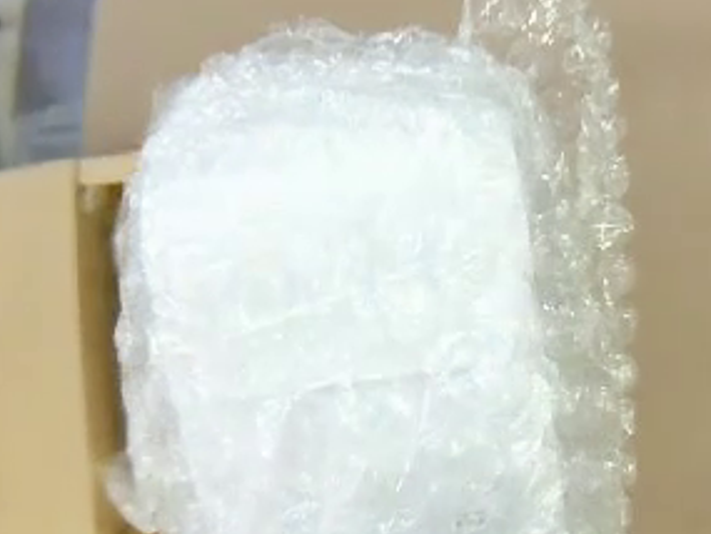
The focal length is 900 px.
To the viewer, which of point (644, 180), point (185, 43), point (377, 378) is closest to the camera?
point (377, 378)

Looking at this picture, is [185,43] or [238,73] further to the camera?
[185,43]

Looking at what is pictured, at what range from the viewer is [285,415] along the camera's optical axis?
4.09 inches

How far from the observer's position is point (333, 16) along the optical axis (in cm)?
49.6

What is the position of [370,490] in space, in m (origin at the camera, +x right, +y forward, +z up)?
(0.002, 0.104, -0.026)

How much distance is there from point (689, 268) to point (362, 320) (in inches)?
14.74

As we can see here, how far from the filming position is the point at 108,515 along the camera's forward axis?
0.46 meters

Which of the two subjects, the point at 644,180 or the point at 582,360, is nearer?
the point at 582,360

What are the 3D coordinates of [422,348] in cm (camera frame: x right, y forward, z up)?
(0.8, 10.2, -0.9)

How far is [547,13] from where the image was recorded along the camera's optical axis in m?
0.15

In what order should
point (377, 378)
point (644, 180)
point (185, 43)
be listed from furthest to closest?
point (185, 43) → point (644, 180) → point (377, 378)

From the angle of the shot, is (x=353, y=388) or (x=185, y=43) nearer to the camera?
(x=353, y=388)

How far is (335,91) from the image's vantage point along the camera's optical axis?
0.350 feet

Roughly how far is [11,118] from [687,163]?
4.940 ft

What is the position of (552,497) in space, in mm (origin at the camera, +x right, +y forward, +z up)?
(24, 105, -28)

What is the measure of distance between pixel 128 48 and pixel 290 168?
47.3 cm

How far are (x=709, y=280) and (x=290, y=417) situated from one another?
379 millimetres

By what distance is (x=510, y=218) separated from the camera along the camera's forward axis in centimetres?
10.1

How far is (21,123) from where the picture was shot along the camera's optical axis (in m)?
1.65

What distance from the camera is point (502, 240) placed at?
0.10 m

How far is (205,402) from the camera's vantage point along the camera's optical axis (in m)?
0.10

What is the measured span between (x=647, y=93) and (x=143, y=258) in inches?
15.24

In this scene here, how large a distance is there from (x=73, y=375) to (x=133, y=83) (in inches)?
7.37
